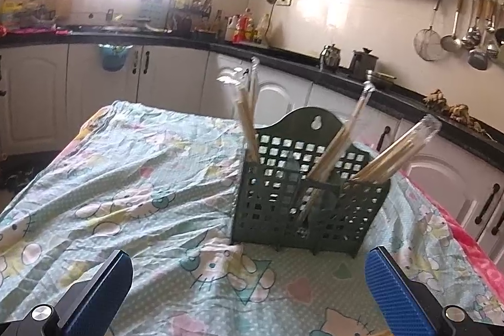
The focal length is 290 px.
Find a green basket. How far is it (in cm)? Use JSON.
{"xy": [274, 187], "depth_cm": 30.5}
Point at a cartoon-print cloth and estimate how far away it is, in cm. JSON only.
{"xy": [145, 181], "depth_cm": 41.1}
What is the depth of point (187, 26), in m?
1.818
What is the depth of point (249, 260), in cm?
31.0
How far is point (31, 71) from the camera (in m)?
1.052
